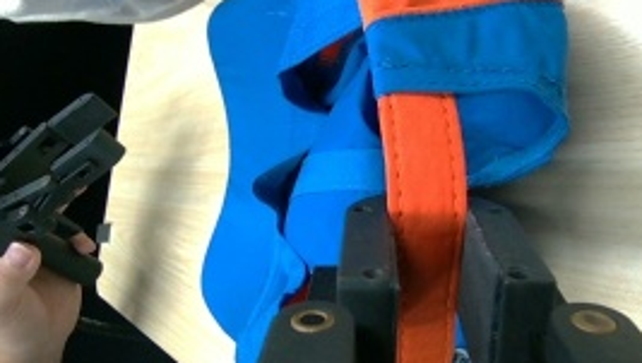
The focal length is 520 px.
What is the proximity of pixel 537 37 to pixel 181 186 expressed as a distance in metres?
0.345

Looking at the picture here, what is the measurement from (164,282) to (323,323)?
37.9 centimetres

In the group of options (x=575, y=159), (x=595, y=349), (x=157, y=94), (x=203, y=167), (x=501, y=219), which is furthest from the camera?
(x=157, y=94)

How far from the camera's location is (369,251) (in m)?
0.084

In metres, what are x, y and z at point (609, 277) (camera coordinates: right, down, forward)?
(0.079, 0.026, 0.134)

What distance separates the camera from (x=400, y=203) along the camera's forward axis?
10.0 centimetres

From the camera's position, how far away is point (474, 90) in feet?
0.356

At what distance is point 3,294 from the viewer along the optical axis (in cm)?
36.4

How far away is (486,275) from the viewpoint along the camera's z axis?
3.14 inches

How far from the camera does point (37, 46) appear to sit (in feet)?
3.676

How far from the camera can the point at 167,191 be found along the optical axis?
0.447 m

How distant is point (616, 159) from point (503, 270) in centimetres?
8.7

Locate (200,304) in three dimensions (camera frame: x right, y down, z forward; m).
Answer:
(-0.080, 0.083, 0.359)

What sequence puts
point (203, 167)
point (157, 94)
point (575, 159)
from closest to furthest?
point (575, 159) → point (203, 167) → point (157, 94)

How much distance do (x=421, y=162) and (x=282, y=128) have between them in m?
0.176

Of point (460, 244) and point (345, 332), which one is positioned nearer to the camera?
point (345, 332)

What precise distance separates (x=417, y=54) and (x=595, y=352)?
69 millimetres

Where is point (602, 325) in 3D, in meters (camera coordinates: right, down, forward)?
(0.037, 0.019, 0.065)

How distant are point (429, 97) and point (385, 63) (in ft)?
0.037

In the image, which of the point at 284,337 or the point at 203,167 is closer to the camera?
the point at 284,337

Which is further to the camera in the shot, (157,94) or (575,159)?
(157,94)

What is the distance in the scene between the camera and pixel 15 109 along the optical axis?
42.98 inches

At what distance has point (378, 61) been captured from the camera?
10.8 cm
